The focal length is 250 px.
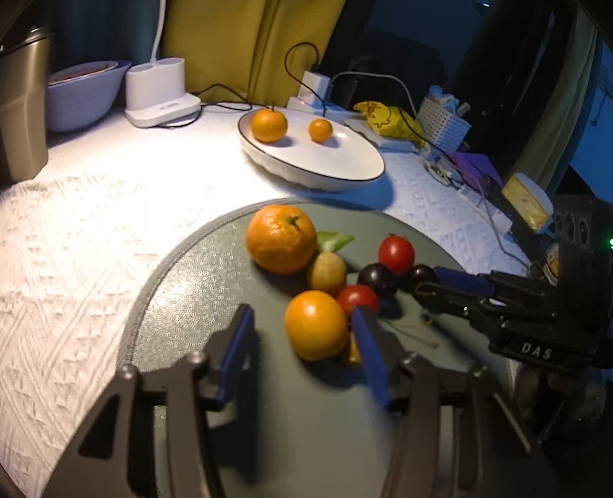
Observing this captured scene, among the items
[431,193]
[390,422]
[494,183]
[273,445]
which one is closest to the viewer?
[273,445]

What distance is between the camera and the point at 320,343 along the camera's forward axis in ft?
0.355

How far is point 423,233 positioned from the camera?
0.248 m

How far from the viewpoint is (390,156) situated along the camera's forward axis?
37.7 cm

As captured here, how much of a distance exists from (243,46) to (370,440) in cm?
46.8

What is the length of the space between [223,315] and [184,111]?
11.08 inches

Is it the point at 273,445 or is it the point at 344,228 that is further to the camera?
the point at 344,228

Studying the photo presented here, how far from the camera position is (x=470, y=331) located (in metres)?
0.174

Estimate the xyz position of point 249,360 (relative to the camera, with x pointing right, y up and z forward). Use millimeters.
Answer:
(-30, -58, 116)

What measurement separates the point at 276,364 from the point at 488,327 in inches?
4.91

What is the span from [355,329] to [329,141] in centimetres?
28.0

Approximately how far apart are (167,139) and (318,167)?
17.9 centimetres

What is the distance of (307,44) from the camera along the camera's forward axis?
300 mm

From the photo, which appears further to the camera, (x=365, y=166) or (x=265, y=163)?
(x=365, y=166)

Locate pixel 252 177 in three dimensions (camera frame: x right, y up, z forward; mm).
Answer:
(-52, 69, 224)

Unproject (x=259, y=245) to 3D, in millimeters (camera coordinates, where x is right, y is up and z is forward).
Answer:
(-26, 2, 135)

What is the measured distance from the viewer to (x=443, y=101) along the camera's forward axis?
15.58 inches

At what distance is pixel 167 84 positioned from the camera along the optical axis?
242mm

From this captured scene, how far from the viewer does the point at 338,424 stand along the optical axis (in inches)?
4.10

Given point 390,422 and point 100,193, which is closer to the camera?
point 390,422

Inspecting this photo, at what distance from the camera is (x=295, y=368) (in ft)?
0.395

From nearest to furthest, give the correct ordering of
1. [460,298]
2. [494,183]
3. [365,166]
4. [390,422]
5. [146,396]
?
[146,396] → [390,422] → [460,298] → [365,166] → [494,183]

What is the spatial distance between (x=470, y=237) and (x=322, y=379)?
0.291 m
